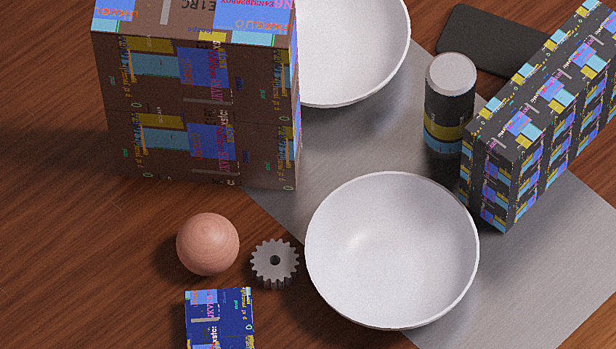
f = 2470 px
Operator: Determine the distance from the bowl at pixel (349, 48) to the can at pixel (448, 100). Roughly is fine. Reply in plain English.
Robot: It's about 0.2 metres.
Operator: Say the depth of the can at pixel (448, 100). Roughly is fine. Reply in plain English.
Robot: It's roughly 2.6 metres from the lens.
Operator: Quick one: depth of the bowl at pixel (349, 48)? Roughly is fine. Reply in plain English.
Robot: It's about 2.7 metres away.
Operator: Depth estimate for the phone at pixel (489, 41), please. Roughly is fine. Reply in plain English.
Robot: Close to 2.7 metres.
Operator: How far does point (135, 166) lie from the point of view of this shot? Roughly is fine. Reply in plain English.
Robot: Somewhere near 2.7 metres.
